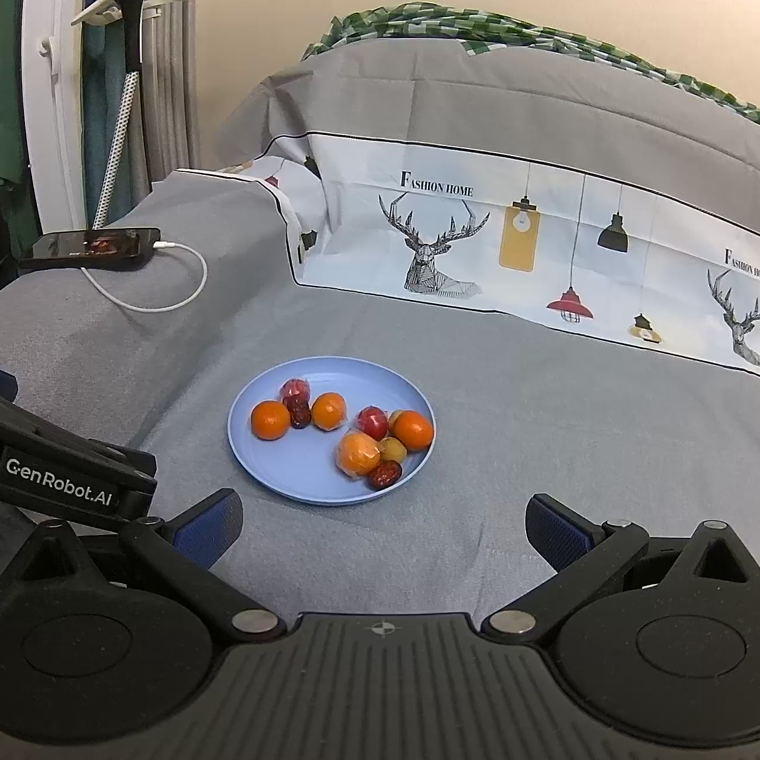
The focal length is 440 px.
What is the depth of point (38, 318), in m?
0.29
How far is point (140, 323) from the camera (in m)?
0.37
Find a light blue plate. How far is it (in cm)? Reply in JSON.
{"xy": [296, 465], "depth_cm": 39.3}
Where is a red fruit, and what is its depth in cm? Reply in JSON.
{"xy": [370, 420], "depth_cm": 41.6}
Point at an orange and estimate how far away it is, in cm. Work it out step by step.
Pixel: (270, 420)
Opposite edges: (250, 420), (290, 420)
Apparent size = 290 - 250 = 40 px
True size: about 3.9 cm
Distance from the camera = focal length * true size / apparent size = 440 * 3.9 / 40 = 42.9 cm
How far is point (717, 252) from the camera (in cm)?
60.0
